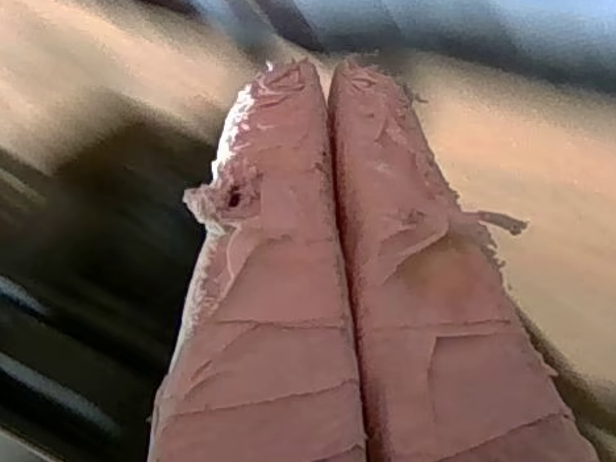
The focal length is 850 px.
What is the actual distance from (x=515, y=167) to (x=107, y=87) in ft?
1.01

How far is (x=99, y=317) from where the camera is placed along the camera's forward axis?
48.9 centimetres

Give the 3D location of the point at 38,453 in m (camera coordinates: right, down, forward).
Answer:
(-0.140, 0.115, 0.445)

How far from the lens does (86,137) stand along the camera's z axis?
0.69 m

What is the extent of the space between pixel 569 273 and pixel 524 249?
3.1 centimetres

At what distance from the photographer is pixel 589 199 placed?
1.623 feet

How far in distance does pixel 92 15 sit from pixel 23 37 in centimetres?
9.4

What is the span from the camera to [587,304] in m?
0.57

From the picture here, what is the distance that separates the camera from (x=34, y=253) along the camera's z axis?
51.4 cm

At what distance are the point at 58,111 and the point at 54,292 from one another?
238 millimetres

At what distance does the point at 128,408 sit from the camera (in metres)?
0.45

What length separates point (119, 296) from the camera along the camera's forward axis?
503 mm

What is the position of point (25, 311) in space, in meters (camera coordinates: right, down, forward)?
(-0.163, 0.046, 0.484)

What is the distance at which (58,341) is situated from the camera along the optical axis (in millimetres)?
473

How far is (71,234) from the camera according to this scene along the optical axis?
20.83 inches

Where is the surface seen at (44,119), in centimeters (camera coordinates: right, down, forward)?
(-22.6, -9.5, 70.6)
